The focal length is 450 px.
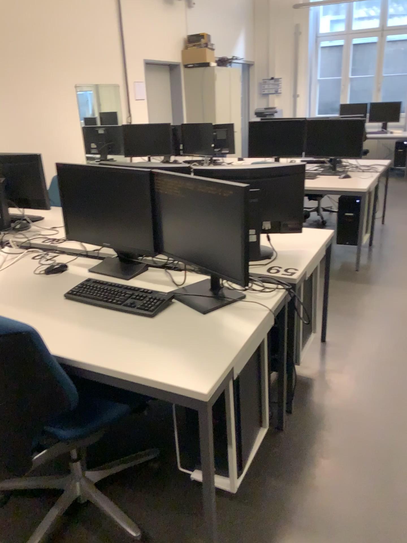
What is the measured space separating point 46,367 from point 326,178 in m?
3.17

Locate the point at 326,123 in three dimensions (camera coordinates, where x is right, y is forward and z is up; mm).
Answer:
(1183, 4289, 1360)

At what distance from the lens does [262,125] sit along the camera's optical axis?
459cm

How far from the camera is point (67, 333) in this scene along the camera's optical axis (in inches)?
63.0

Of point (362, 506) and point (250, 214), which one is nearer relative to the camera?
point (362, 506)

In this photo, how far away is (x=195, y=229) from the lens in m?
1.73

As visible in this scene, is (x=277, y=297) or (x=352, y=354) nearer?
(x=277, y=297)

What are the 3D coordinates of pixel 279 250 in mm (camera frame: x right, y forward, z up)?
(396, 2301, 78)

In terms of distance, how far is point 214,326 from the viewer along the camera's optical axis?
1.59 metres

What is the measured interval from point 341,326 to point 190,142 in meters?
2.80

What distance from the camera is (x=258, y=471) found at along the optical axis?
1.89 metres

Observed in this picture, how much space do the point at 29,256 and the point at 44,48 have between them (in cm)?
280

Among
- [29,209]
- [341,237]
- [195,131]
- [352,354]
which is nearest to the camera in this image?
[352,354]

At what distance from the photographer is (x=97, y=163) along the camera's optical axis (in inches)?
78.9

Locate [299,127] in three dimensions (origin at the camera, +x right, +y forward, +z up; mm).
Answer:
(945, 4410, 1357)

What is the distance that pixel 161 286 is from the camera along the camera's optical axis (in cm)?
194

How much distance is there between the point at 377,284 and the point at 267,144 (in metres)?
1.84

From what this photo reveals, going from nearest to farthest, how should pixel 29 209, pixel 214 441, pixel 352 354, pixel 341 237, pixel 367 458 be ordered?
pixel 214 441 → pixel 367 458 → pixel 352 354 → pixel 29 209 → pixel 341 237

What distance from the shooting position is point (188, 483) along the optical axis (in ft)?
6.08

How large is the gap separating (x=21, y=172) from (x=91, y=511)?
2.05m

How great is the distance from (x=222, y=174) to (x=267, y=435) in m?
1.22

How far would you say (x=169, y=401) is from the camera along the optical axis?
131 cm

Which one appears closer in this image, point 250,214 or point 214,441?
point 214,441
